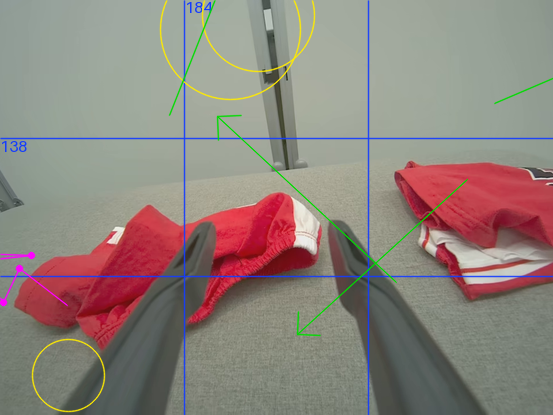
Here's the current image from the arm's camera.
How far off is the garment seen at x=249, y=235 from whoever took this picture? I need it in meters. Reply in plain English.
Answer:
It's about 0.261 meters away.
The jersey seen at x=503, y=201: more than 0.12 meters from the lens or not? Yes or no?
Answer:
yes
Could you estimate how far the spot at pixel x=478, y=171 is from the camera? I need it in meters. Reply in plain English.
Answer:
Estimated at 0.337 meters.
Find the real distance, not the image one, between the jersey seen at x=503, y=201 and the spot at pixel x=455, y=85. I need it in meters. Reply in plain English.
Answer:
Close to 0.651 meters.
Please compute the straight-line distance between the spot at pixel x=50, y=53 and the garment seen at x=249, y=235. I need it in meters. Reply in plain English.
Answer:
That's roughly 0.912 meters.
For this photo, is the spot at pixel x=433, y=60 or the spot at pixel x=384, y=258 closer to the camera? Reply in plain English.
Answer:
The spot at pixel x=384, y=258 is in front.
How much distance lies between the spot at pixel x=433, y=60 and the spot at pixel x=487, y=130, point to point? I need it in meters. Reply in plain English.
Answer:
~0.256 meters
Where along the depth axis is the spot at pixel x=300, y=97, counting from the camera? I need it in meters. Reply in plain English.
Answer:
It's about 0.789 meters away.
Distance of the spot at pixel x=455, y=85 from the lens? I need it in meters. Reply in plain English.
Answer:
Maybe 0.745 meters.
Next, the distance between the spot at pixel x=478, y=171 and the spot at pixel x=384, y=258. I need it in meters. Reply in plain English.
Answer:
Around 0.170 meters.
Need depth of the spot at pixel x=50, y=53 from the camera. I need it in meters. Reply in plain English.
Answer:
About 0.747 meters.
